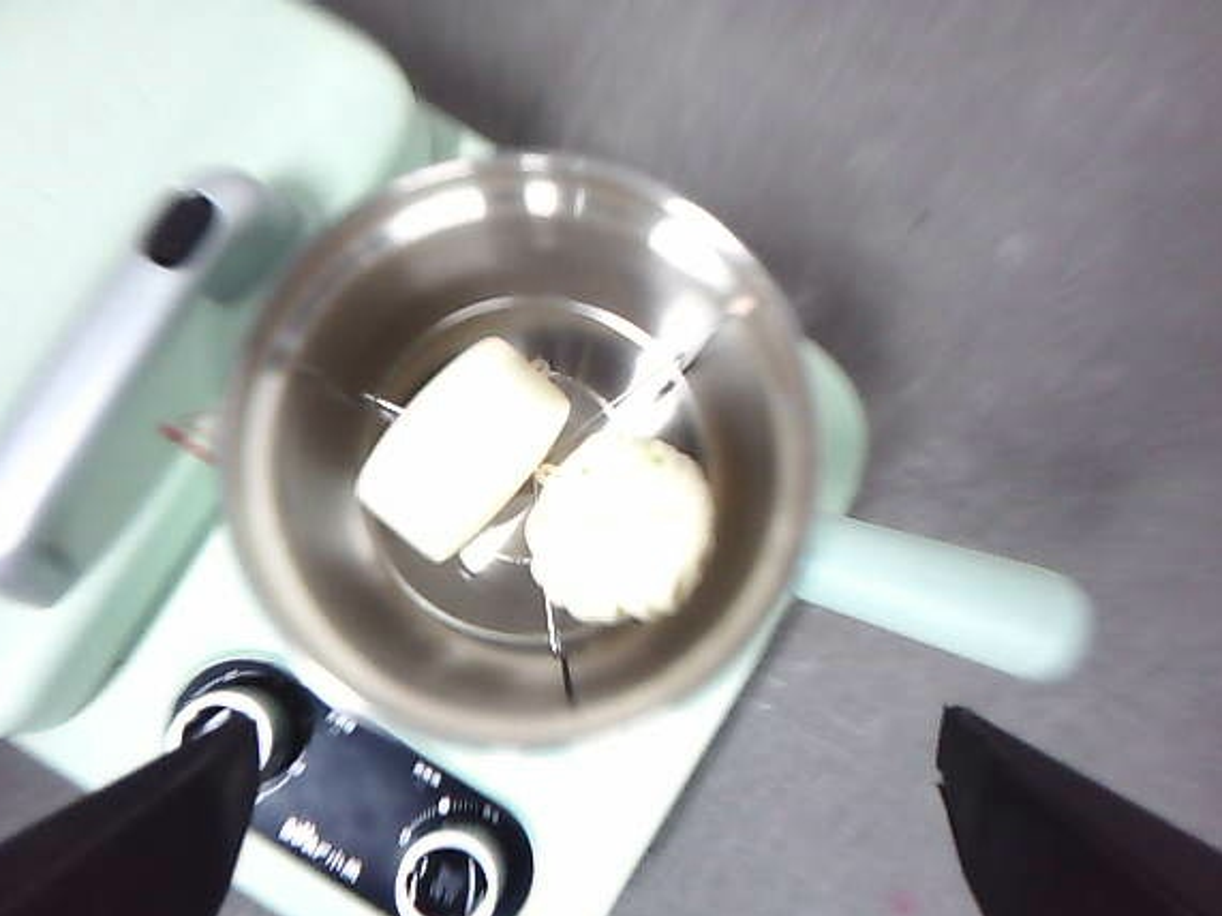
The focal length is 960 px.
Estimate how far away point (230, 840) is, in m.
0.113
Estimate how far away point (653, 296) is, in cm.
24.9
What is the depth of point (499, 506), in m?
0.267
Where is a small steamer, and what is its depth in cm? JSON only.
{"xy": [521, 439], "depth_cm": 26.0}
